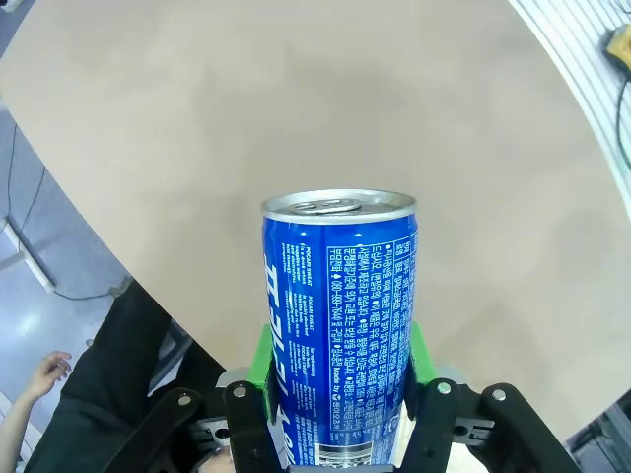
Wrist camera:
[request] Tell me the distance between point column 503, row 307 and point column 419, row 83. (Unit: centimetres)
[reply] about 30.2 centimeters
[request] What is the distance between the camera and point column 346, row 261? (Unit: centimetres)
[reply] about 9.8 centimeters
[request] What's the range from the camera to point column 148, row 97? (Unit: centimetres)
[reply] about 37.7 centimeters
[request] What is the direct line distance between point column 125, row 229 and point column 193, row 118? (Unit: centimetres)
[reply] about 17.5 centimeters
[request] Give me the direct distance from point column 148, row 97 to point column 560, row 404. (Unit: centimetres)
[reply] about 78.4 centimeters
